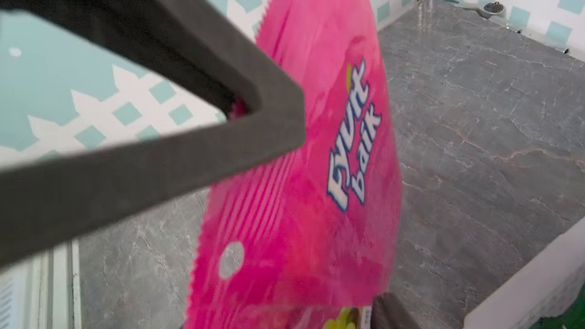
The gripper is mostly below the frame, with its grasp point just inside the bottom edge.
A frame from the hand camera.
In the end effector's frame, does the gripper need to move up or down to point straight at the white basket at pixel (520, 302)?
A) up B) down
B) down

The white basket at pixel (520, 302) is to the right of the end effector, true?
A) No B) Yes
B) Yes

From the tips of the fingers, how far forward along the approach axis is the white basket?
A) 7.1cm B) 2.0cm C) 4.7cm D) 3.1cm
A) 7.1cm

